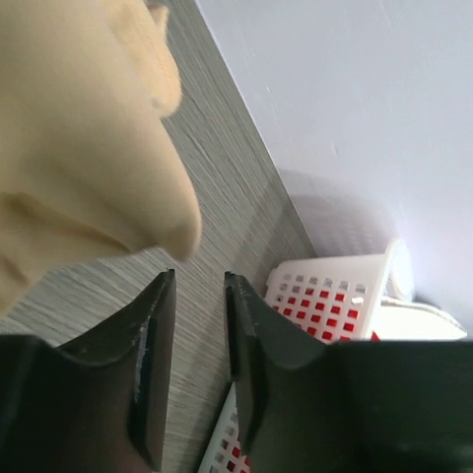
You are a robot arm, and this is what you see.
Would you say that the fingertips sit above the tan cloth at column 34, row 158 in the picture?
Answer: no
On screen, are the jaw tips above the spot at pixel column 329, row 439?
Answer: yes
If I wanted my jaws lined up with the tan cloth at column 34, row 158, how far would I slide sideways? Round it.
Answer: 6 centimeters left
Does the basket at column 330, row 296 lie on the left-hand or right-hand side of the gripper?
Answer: right
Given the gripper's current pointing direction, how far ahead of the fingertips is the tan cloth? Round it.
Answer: approx. 2 centimeters
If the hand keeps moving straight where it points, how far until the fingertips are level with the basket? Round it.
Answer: approx. 8 centimeters
